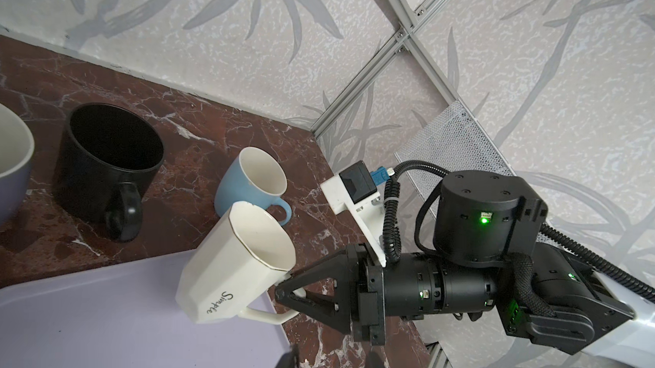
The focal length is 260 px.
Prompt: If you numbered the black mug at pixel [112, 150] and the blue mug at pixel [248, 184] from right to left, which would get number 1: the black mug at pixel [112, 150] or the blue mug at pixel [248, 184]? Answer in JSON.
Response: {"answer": "the blue mug"}

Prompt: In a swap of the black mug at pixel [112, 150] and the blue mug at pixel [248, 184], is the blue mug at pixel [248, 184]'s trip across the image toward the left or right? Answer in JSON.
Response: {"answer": "left"}

